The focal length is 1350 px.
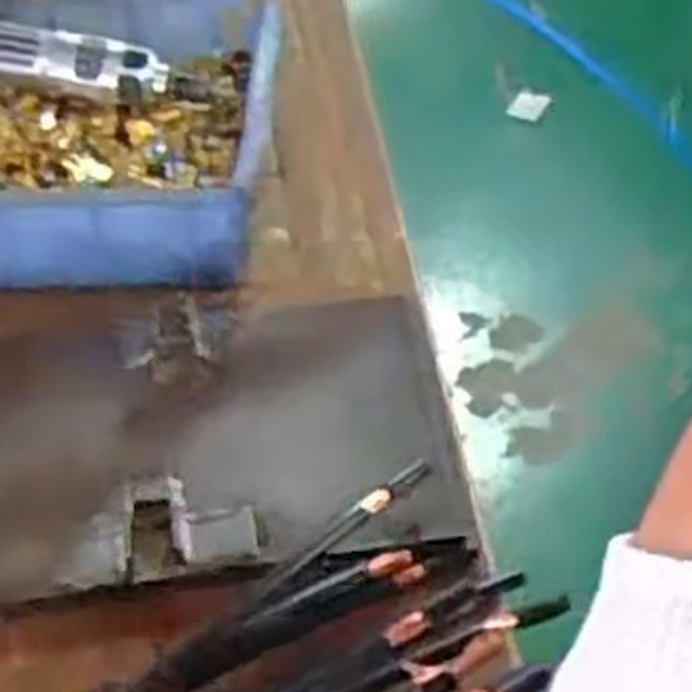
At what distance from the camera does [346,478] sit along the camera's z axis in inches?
27.27

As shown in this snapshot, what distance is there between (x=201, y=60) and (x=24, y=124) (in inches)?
4.87

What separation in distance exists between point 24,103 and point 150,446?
26.1 cm

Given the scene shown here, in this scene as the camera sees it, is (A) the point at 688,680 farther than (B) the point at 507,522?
No

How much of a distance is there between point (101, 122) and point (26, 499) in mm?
260

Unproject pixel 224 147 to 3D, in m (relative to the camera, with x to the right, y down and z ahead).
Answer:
(-0.076, -0.124, 0.842)

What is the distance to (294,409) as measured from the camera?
727 millimetres

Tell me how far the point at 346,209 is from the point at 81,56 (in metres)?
0.20

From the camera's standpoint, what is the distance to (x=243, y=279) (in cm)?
81.1

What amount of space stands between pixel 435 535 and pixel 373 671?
0.344ft

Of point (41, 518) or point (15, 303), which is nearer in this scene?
point (41, 518)

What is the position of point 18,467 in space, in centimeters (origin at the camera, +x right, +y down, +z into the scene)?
(-17.7, 6.6, 72.0)

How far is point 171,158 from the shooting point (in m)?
0.81

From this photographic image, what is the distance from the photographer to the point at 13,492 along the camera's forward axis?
0.71m

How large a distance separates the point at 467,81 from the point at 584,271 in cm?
35.7

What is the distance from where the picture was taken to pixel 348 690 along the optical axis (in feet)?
1.91

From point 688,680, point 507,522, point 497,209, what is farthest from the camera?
point 497,209

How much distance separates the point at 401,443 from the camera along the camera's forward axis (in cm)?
69.6

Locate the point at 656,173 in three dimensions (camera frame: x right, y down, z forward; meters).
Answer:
(0.466, -0.259, 2.048)

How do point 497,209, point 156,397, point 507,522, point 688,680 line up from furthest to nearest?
point 497,209, point 507,522, point 156,397, point 688,680

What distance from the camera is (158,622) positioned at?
0.64 meters

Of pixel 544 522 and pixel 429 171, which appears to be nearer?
pixel 544 522

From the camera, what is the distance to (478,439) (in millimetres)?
1653
